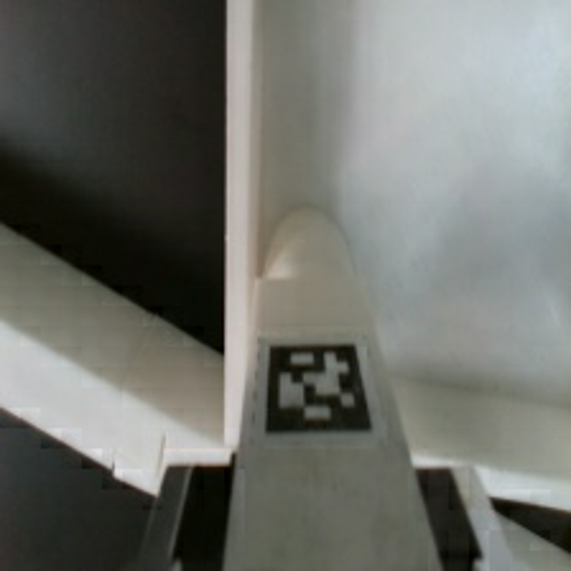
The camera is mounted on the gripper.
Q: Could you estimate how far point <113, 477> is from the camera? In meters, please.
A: approximately 0.185 meters
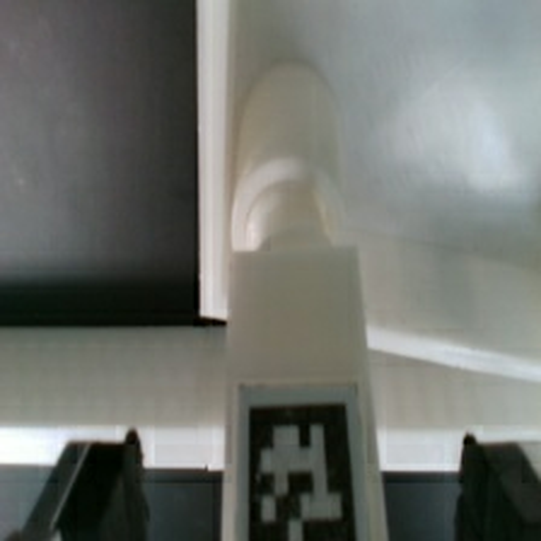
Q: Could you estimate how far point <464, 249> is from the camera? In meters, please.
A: approximately 0.142 meters
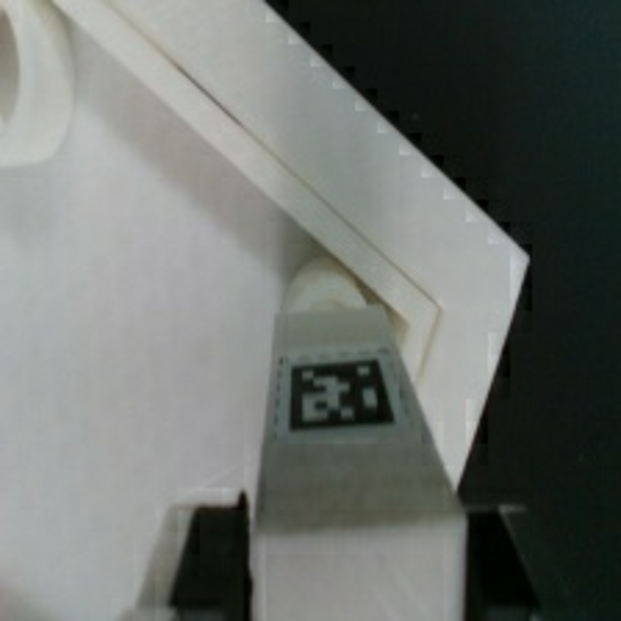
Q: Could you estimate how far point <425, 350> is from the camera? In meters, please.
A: approximately 0.137 meters
